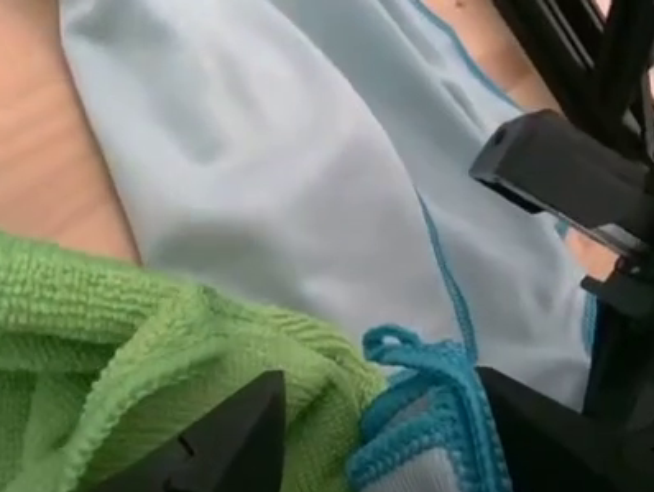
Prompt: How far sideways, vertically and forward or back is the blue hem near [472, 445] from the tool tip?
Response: Right 1.6cm, then down 0.2cm, then back 1.6cm

